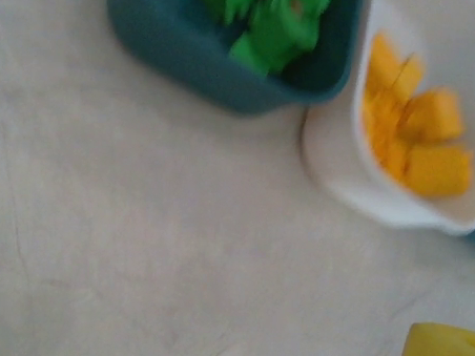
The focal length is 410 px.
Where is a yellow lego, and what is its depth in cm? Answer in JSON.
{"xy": [440, 168], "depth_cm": 33.7}
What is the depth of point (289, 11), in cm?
27.9
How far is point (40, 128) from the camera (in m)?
0.231
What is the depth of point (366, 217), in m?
0.351
